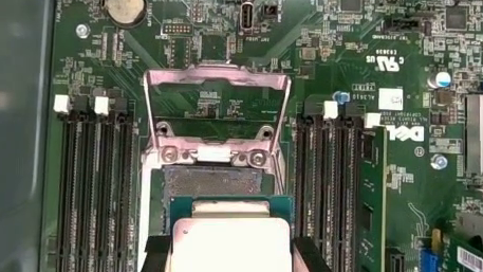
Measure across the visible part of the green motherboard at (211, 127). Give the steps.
Actual size ~ 22.4 cm
Endpoints: (48, 125), (465, 132)
Apparent size = sqrt((465 - 48)**2 + (132 - 125)**2) = 417 px
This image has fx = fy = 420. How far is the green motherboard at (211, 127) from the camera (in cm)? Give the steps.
Depth = focal length * actual size / apparent size = 420 * 22.4 / 417 = 22.6 cm
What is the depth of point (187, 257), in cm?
14.8
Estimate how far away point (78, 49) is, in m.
0.229
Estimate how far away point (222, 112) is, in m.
0.226
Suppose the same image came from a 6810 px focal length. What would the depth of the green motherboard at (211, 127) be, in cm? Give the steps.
Depth = focal length * actual size / apparent size = 6810 * 22.4 / 417 = 365.8 cm
